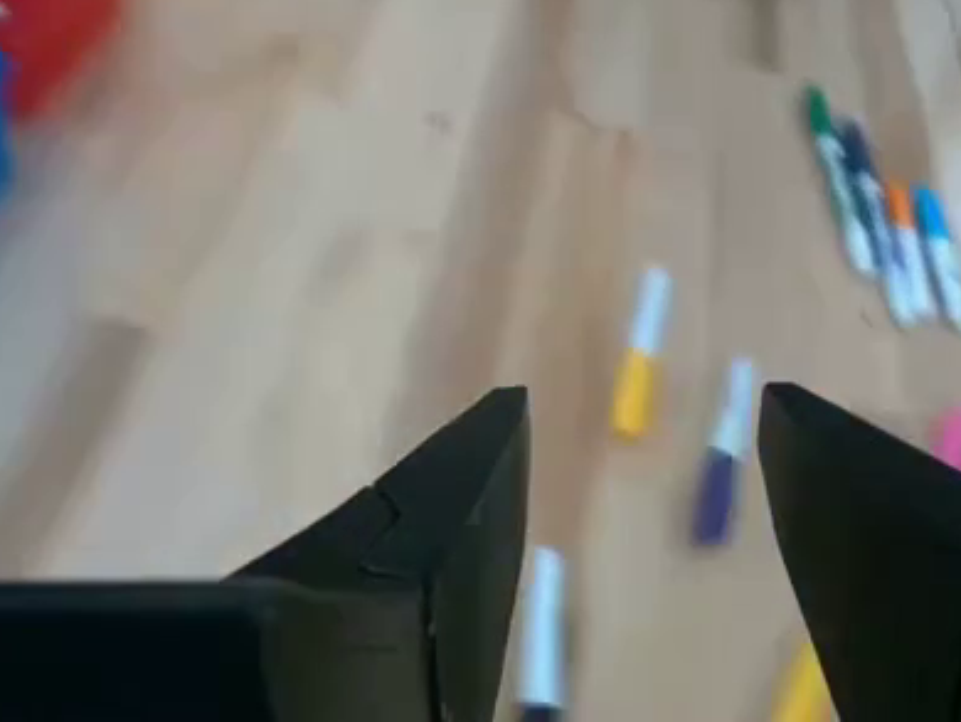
Q1. Sideways, where's the purple-capped marker at x=730, y=442 compared to the fingertips in centimetres?
A1. right: 4.9

Q2. Measure how far the yellow marker at x=636, y=373 is from the gripper's fingertips. Measure in centimetres. Digits only.
A2. 21.9

Q3. Along the gripper's pointing direction, would the purple-capped marker at x=730, y=442 lie beyond a 8.5 cm advance?
A3. Yes

